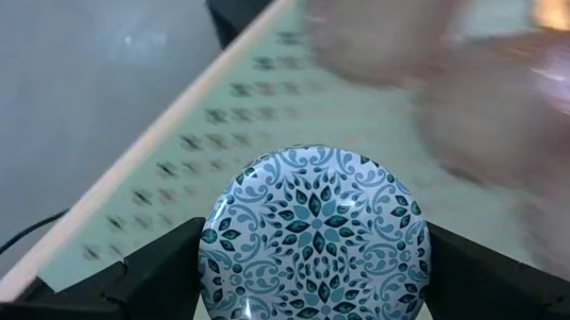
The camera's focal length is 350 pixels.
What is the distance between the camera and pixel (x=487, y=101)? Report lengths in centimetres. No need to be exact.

17 centimetres.

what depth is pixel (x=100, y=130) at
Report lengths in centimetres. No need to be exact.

106 centimetres.

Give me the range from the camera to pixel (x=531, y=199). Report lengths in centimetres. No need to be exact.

17 centimetres.

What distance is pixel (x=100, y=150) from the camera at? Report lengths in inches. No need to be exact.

42 inches.

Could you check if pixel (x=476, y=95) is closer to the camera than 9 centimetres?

No.

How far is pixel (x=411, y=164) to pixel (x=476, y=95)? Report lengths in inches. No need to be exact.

2 inches.

